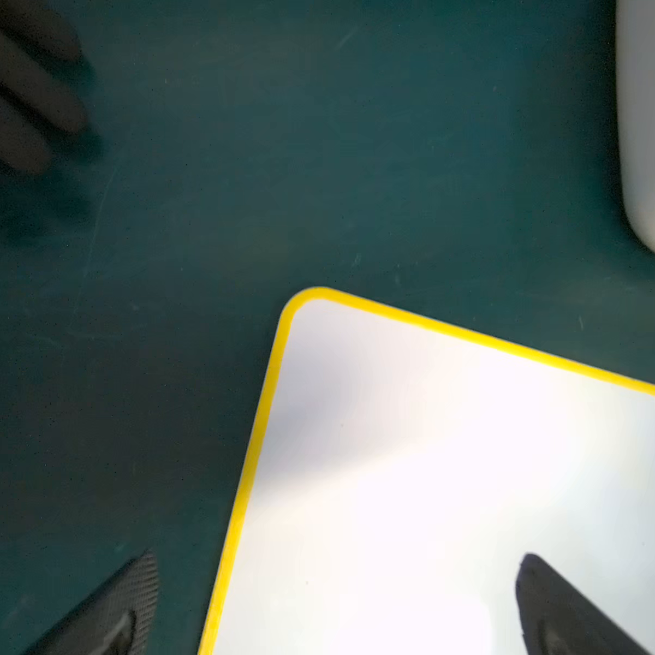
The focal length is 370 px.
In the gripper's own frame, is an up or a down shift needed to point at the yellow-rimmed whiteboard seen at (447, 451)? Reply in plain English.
In the tool frame, the vertical direction toward the yellow-rimmed whiteboard seen at (447, 451) is down.

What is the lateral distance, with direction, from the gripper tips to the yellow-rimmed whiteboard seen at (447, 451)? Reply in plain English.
The lateral shift required before the jaws line up with the yellow-rimmed whiteboard is 5.5 cm to the right.

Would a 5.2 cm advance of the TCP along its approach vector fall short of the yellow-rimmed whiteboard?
yes

